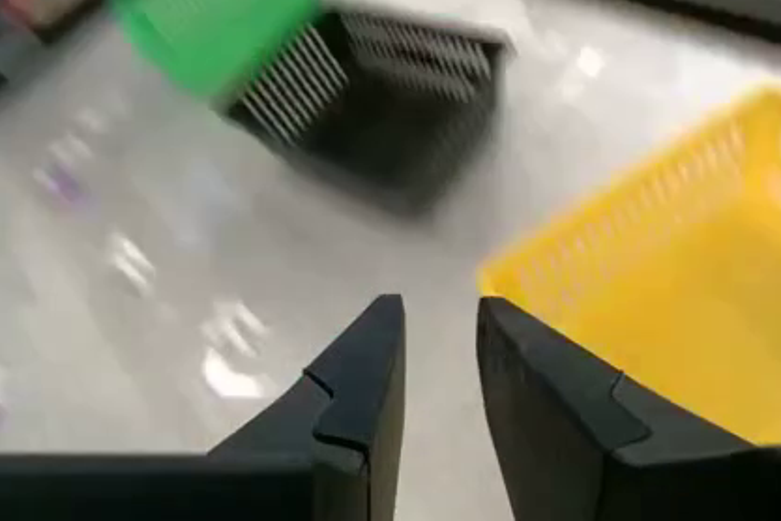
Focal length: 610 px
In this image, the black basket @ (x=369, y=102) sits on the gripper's left.
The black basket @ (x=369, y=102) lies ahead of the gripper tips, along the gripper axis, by 28 cm.
